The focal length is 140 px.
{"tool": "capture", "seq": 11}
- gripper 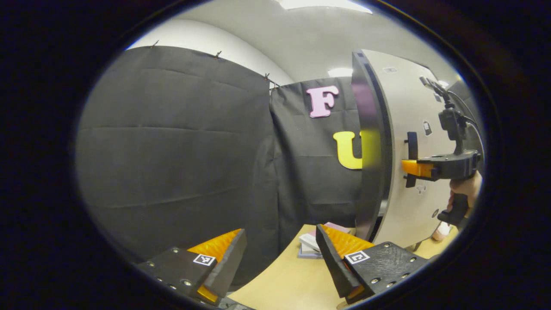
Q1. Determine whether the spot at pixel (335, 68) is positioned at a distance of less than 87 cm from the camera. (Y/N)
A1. N

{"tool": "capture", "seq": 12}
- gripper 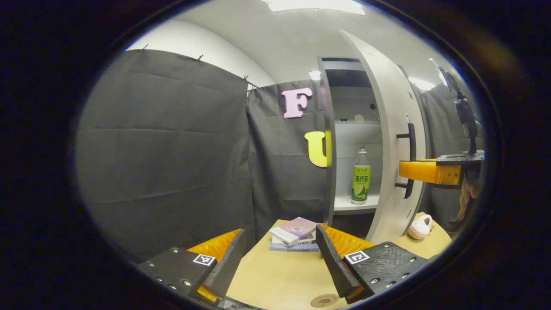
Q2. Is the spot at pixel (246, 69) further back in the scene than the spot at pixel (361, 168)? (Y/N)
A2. Y

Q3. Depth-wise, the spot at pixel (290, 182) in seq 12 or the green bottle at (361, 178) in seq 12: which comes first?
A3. the green bottle at (361, 178) in seq 12

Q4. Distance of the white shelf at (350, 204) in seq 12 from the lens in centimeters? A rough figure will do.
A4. roughly 43 cm

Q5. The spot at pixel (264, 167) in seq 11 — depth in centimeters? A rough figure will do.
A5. roughly 106 cm

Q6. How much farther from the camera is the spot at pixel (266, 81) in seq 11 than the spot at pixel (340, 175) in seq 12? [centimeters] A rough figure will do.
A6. 54 cm

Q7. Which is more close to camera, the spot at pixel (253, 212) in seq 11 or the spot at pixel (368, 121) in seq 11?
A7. the spot at pixel (368, 121) in seq 11

